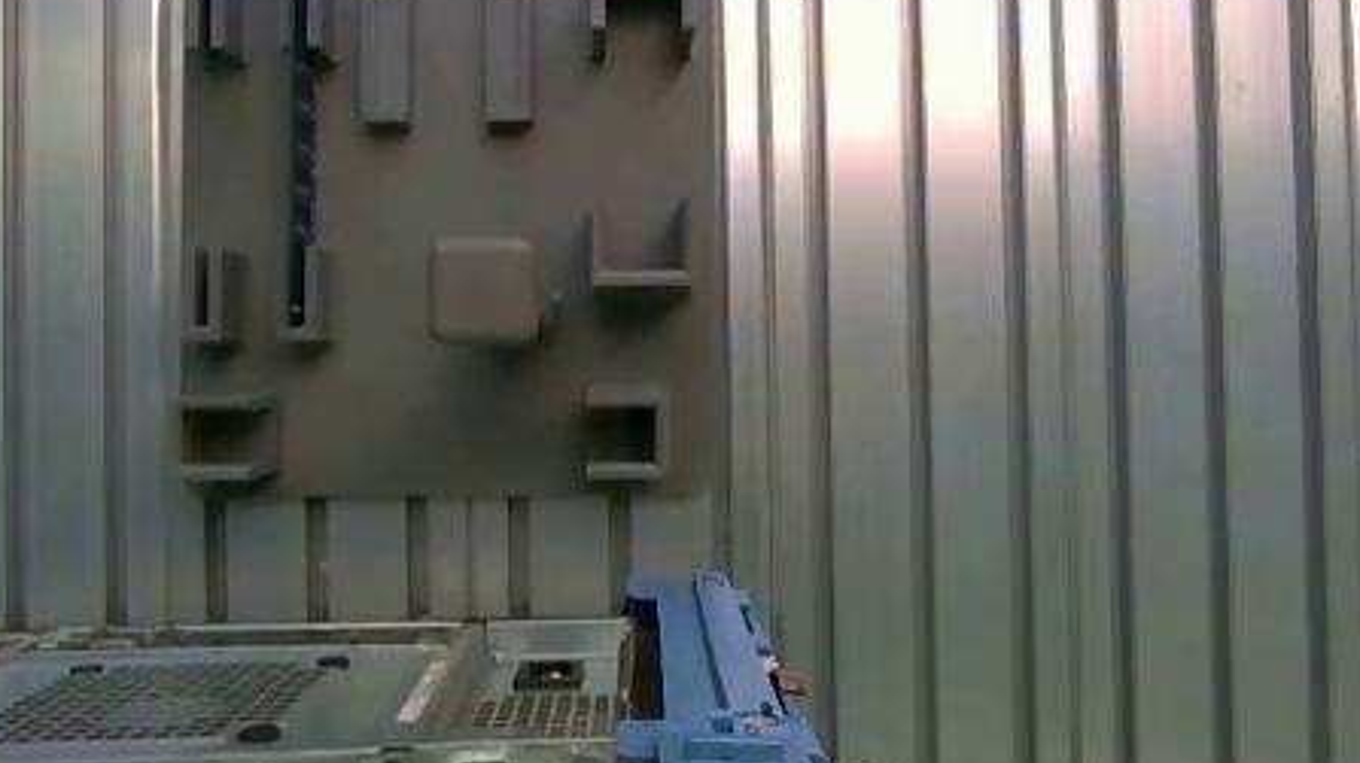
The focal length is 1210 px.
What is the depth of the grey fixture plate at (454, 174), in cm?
46.8
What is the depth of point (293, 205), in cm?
45.3
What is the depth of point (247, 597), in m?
0.47
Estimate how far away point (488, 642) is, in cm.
45.6
